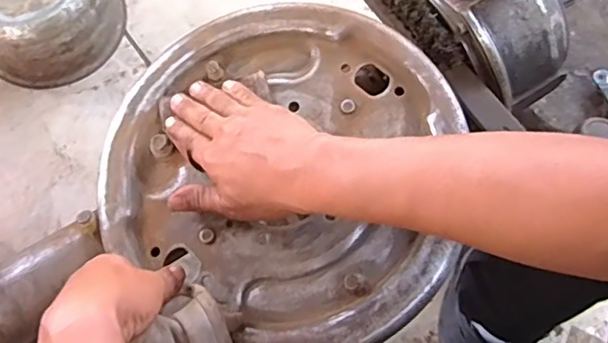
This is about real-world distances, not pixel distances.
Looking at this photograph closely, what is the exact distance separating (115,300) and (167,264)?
0.365 feet

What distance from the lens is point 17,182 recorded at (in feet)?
2.75

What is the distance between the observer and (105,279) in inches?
14.67

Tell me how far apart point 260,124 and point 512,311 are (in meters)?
0.41

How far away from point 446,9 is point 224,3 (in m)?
0.51

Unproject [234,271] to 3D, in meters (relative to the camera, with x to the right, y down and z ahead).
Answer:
(-0.055, 0.078, 0.460)

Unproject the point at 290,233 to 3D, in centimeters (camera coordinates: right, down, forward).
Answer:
(-1.1, 4.9, 46.2)

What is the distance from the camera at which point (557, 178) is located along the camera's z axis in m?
0.31

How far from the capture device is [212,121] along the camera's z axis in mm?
473

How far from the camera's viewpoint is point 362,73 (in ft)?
1.78

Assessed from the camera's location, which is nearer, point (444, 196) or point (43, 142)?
point (444, 196)

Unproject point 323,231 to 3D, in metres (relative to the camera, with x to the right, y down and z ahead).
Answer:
(0.015, 0.047, 0.457)

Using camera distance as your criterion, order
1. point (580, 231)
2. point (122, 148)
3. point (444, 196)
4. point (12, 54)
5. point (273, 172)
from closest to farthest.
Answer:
point (580, 231)
point (444, 196)
point (273, 172)
point (122, 148)
point (12, 54)

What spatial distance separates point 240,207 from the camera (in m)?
0.43

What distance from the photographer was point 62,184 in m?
0.84

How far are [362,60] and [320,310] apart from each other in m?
0.21

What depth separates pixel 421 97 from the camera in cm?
47.7

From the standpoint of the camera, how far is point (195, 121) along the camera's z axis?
1.587 feet

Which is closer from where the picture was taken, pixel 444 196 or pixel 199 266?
pixel 444 196

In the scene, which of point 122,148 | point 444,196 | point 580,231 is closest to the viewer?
point 580,231

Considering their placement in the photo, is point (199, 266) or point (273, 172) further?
point (199, 266)

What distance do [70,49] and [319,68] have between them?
499 mm

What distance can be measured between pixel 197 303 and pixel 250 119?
141 mm
